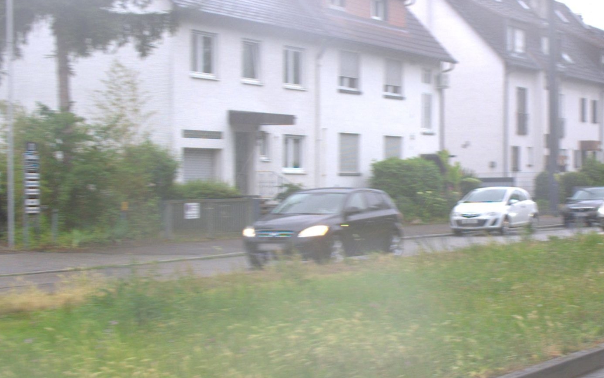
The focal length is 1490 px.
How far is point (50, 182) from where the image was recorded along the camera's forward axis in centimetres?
3338

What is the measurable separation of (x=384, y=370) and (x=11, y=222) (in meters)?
28.2

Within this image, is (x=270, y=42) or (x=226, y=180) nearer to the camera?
(x=226, y=180)

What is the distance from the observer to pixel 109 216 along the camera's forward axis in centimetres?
3549

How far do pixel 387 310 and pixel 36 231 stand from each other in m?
23.4

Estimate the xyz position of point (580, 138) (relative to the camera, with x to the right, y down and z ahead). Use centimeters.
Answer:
(1423, -257, 7603)

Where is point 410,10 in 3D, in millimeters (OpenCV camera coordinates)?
(4212, -6903, 58191)

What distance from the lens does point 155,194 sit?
3668cm

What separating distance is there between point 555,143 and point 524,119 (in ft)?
11.4

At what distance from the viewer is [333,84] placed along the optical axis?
51041 millimetres

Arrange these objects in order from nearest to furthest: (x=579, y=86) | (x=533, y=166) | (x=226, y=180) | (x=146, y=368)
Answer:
(x=146, y=368) → (x=226, y=180) → (x=533, y=166) → (x=579, y=86)

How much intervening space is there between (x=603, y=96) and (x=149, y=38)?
41.9 metres

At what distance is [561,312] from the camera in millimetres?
13110

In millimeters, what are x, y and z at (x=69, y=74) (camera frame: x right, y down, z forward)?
(-6953, -3396, 44651)

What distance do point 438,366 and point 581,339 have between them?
2198mm

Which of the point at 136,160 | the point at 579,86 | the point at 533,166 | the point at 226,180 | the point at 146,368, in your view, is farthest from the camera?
the point at 579,86

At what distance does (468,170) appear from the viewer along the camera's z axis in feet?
184

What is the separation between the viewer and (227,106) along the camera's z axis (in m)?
44.9

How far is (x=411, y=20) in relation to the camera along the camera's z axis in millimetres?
58181

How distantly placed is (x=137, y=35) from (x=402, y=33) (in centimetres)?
2126

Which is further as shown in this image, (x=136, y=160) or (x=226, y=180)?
(x=226, y=180)

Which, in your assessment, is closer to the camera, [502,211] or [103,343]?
[103,343]

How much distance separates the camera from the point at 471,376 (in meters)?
10.0
